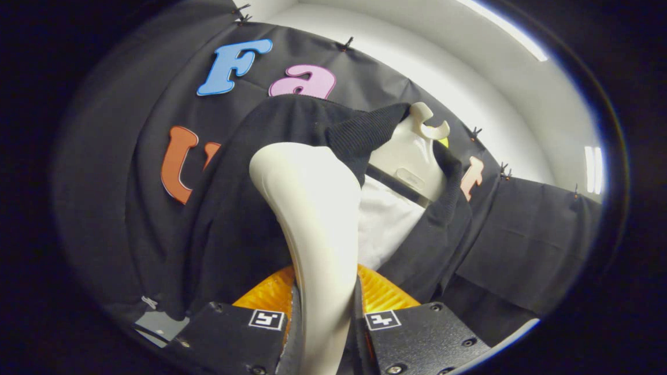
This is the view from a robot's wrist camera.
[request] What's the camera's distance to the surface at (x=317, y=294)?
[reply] Relative to the camera, the surface at (x=317, y=294) sits at a depth of 9.1 cm.
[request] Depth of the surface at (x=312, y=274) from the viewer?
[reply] The camera is separated from the surface at (x=312, y=274) by 9.4 cm.
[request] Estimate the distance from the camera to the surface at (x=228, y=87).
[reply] The distance between the lens and the surface at (x=228, y=87) is 50.9 cm.
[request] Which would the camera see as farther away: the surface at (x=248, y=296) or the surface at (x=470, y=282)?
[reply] Of the surface at (x=248, y=296) and the surface at (x=470, y=282), the more remote from the camera is the surface at (x=470, y=282).
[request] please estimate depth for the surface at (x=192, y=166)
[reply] The surface at (x=192, y=166) lies at roughly 50.6 cm from the camera.
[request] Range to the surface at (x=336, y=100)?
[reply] The distance between the camera and the surface at (x=336, y=100) comes out to 57.9 cm.
